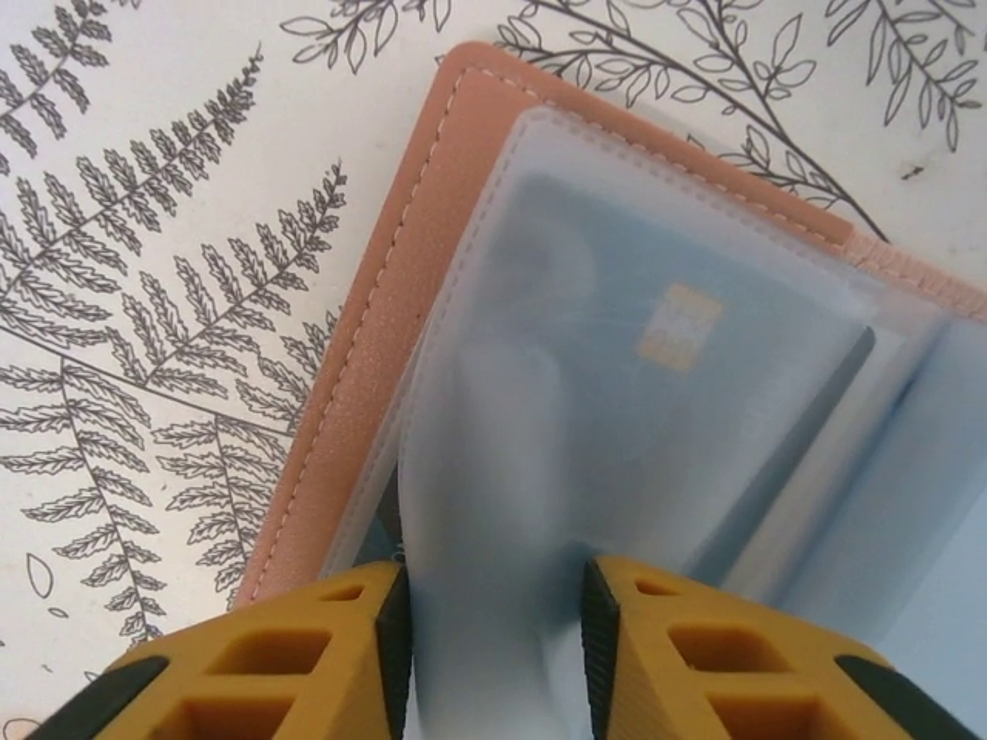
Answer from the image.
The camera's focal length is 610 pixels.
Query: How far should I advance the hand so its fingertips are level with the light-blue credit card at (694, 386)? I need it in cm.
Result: 0.7 cm
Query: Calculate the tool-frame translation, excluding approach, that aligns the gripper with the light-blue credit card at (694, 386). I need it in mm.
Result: 28 mm to the right, 32 mm up
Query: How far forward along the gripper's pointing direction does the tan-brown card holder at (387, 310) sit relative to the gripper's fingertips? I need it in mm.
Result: 14 mm
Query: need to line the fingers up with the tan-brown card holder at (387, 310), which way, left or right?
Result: Left
